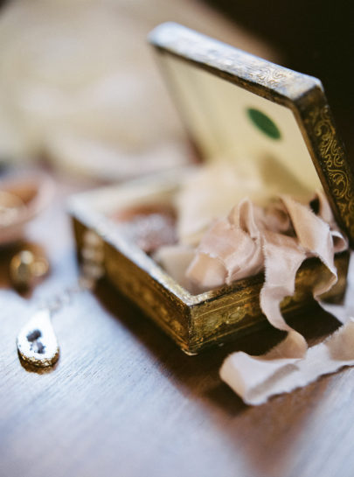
**How wide should I open the fingers to get around the silver pendant seen at (38, 340)? (Unit: centimetres) Just the number.**
1.9

